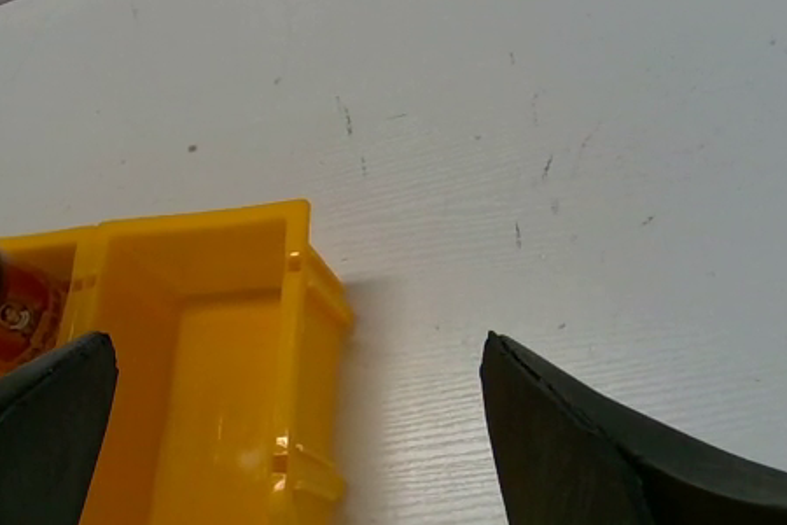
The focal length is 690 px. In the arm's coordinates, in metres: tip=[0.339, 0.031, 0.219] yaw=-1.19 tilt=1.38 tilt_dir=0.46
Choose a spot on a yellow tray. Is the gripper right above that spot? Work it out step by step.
Yellow tray: pixel (217, 487)
Spot straight below the gripper: (460, 500)
Error right in the image: about -0.127 m
Error up in the image: about 0.011 m
Image right, in the arm's axes = (cos(yaw), sin(yaw)) = (cos(-1.19), sin(-1.19)) = (0.372, -0.928)
Image up, in the arm's axes = (-sin(yaw), cos(yaw)) = (0.928, 0.372)
Move = error right * image right + error up * image up = -0.127 * (0.372, -0.928) + 0.011 * (0.928, 0.372) = (-0.037, 0.122) m
Goal = tip + move = (0.339, 0.031) + (-0.037, 0.122) = (0.302, 0.153) m
Distance to move = sqrt((-0.037)^2 + 0.122^2) = 0.127 m
Lined up (within 0.02 m)? 0.127 >= 0.02, so no
